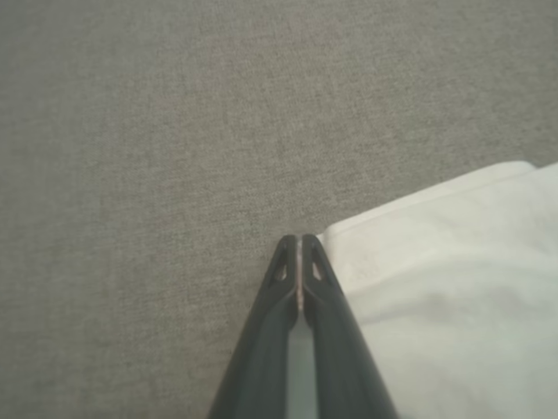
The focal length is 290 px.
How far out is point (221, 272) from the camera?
9.6 centimetres

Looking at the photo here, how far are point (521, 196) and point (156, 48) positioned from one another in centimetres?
16.2

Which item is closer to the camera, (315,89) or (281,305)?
(281,305)

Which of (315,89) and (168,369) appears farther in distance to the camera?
(315,89)

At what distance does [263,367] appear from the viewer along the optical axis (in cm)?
5.9

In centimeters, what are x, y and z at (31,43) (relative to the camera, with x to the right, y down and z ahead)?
(-11.8, -7.9, 14.3)

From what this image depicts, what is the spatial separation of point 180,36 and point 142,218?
8.9 centimetres

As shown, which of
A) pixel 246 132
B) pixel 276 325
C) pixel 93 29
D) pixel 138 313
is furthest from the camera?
pixel 93 29

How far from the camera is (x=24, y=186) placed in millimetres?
112

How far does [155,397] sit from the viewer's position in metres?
0.086

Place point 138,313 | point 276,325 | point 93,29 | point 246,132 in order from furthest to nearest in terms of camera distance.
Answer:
point 93,29 > point 246,132 > point 138,313 > point 276,325

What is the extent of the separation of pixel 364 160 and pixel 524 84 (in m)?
0.088

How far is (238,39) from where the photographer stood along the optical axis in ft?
0.442

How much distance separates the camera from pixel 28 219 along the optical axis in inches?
4.22

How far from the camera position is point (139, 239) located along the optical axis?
0.102 metres

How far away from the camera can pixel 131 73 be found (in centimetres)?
13.0

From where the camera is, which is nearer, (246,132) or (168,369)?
(168,369)

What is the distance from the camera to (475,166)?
10.5 centimetres

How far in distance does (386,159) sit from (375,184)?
1.2 centimetres

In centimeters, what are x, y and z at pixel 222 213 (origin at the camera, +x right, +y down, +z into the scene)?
(-2.0, 0.1, 10.3)

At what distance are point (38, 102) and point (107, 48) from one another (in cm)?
3.8

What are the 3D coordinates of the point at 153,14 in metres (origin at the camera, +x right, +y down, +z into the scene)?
(-0.061, -0.095, 0.145)

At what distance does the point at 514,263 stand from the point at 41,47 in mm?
219
